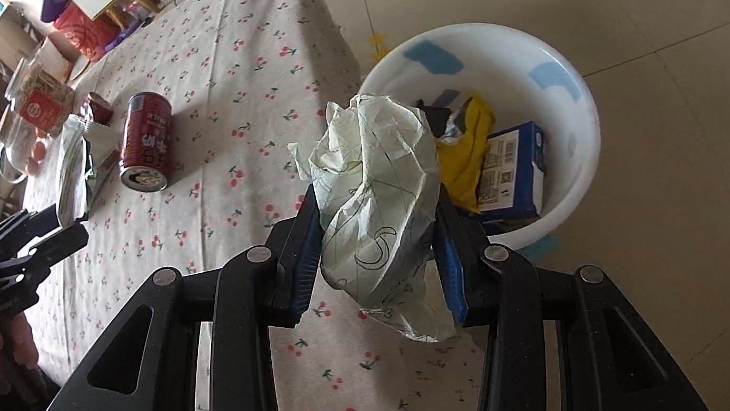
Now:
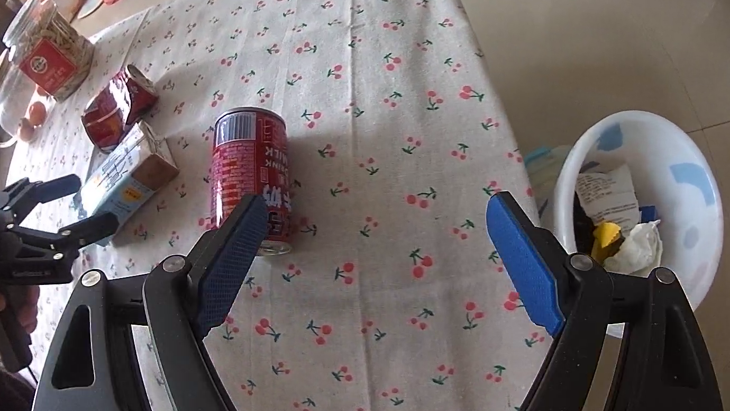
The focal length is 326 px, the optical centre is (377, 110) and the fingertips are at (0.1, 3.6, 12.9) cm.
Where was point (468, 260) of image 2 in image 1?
[269, 171]
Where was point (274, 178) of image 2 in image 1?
[151, 131]
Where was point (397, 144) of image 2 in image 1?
[231, 98]
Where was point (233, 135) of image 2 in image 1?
[131, 110]
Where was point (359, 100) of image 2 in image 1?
[214, 76]
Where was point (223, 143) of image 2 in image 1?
[128, 118]
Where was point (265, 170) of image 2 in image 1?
[146, 126]
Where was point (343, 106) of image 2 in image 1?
[205, 82]
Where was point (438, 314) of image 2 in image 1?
[244, 213]
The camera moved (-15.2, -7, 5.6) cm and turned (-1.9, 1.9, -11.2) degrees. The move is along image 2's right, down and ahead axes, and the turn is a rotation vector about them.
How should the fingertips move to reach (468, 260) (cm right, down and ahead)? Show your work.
In image 1: (269, 171)
Lens distortion: too large to triangulate
Depth by eye: about 17.7 cm
Right of the camera: about 5.5 cm
Down from the camera: about 9.1 cm
From the fingertips = (right, down, depth) - fingertips = (5.5, 9.1, 17.7) - (0.1, 3.6, 12.9) = (5.4, 5.5, 4.8) cm
Would closing now pinch that exact spot? no
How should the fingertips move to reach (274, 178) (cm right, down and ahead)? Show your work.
In image 1: (151, 131)
Lens distortion: too large to triangulate
Depth by eye: about 18.0 cm
Right of the camera: about -6.0 cm
Down from the camera: about 4.0 cm
From the fingertips = (right, down, depth) - fingertips = (-6.0, 4.0, 18.0) - (0.1, 3.6, 12.9) = (-6.1, 0.4, 5.1) cm
Would closing now pinch that exact spot? no
